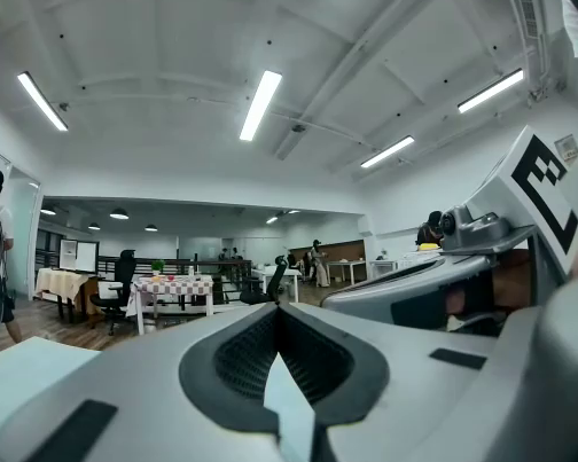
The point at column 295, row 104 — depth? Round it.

100 inches.

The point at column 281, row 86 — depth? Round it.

85 inches.

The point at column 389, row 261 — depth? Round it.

160 inches.

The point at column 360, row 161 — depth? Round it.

161 inches.

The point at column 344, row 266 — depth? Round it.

221 inches.

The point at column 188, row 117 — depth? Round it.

99 inches.

